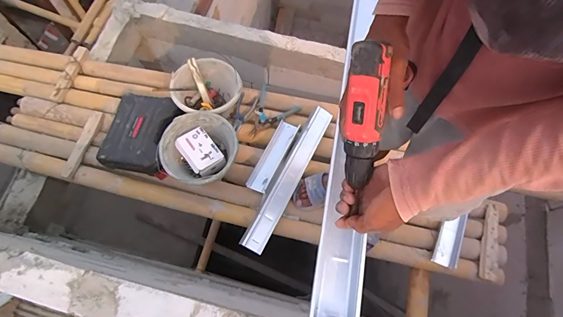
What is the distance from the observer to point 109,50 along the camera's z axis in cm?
145.8

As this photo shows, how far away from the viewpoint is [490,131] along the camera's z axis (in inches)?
13.72

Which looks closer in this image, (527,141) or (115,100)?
(527,141)

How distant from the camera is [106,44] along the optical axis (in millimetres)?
1450

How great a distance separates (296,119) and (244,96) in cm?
23.0

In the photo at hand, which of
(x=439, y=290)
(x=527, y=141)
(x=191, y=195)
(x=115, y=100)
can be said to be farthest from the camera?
(x=439, y=290)

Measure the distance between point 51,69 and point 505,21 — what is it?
157.4 centimetres

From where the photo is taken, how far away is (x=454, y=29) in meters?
0.425

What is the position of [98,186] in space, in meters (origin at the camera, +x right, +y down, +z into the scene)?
(-0.669, 0.101, 1.183)

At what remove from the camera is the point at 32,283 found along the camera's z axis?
22.71 inches

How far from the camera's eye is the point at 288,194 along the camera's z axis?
1124 mm

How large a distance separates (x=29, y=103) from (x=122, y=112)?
0.427 meters

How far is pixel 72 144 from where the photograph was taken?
4.040 ft

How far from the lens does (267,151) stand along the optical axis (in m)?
1.190

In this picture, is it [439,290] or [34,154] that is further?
[439,290]

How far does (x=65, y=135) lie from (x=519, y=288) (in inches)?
75.59

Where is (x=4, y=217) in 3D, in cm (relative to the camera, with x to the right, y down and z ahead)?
(-102.5, 21.9, 119.6)

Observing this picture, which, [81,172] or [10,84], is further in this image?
[10,84]

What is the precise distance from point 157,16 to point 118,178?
0.824m

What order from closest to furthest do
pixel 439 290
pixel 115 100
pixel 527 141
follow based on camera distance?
pixel 527 141 < pixel 115 100 < pixel 439 290

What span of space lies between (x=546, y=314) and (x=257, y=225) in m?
1.114

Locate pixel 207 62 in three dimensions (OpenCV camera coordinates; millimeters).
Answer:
(-278, -359, 1208)

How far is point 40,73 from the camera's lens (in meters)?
1.323
